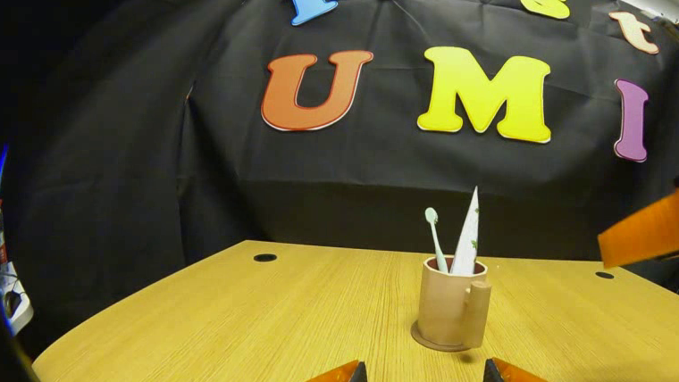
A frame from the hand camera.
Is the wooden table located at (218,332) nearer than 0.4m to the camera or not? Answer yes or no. Yes.
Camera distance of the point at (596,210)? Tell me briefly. About 0.515m.
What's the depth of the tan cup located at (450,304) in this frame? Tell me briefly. About 0.248m from the camera.
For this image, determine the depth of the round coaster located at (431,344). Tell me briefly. About 0.250m from the camera.
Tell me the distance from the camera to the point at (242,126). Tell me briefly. Maybe 0.717m.
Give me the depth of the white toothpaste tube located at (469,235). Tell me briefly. I'd estimate 0.286m.
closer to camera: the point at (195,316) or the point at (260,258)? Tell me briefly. That would be the point at (195,316).
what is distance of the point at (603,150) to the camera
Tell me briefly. Maybe 0.502m.
